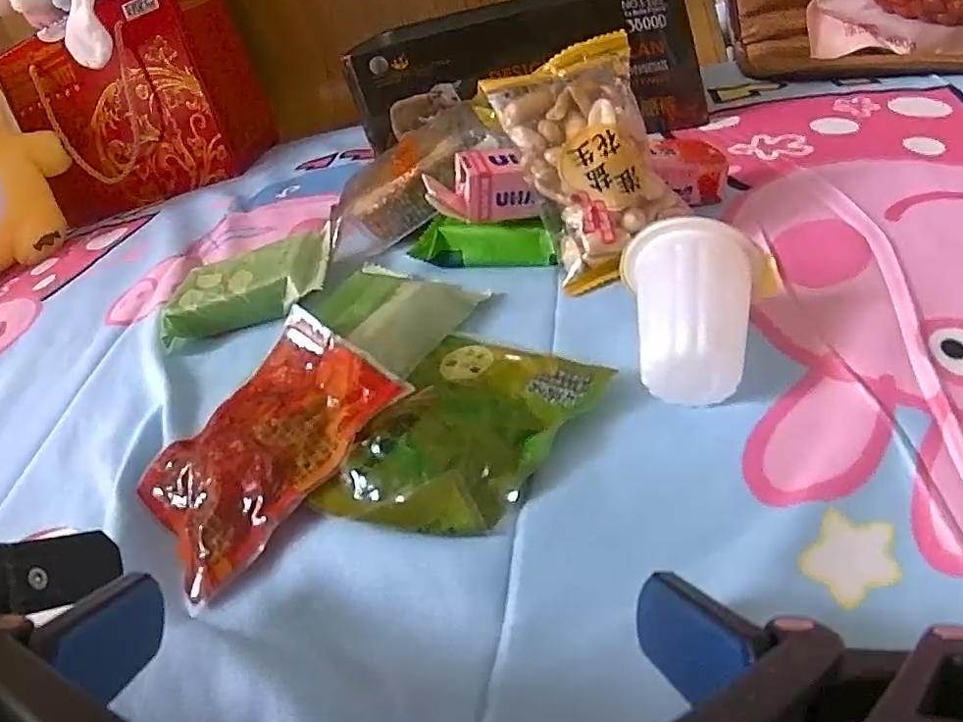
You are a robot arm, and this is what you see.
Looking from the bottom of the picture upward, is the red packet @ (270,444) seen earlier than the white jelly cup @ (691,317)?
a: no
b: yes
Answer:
b: yes
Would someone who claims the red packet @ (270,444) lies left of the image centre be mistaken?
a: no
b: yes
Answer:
a: no
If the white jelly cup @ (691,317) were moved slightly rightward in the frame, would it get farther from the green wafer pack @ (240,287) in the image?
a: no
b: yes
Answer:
b: yes
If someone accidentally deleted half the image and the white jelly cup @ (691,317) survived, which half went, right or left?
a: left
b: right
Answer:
a: left
